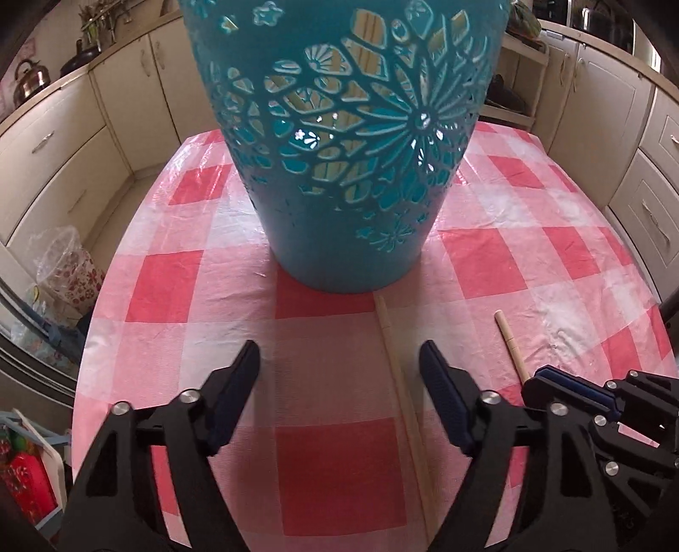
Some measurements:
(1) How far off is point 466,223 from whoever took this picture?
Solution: 17.8 centimeters
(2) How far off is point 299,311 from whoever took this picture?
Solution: 14.0 centimeters
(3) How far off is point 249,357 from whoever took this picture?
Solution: 10.3 centimeters
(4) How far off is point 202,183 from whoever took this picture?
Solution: 21.2 centimeters
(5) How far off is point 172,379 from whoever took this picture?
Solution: 11.4 centimeters
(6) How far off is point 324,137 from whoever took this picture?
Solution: 6.6 centimeters
